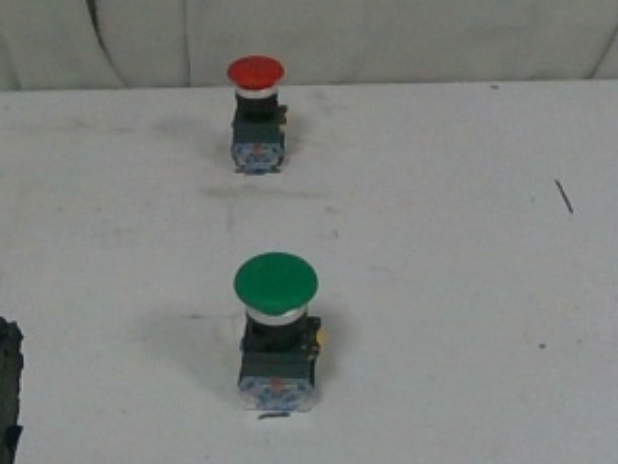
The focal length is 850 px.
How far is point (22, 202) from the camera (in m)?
0.577
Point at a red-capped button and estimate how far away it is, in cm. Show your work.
Pixel: (255, 71)
Opposite edges: (227, 73), (283, 73)
Apparent size = 283 - 227 = 56 px
Actual size ≈ 3.7 cm
Depth = focal length * actual size / apparent size = 850 * 3.7 / 56 = 56.2 cm
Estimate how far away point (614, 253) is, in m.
0.515
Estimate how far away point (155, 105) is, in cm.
68.5
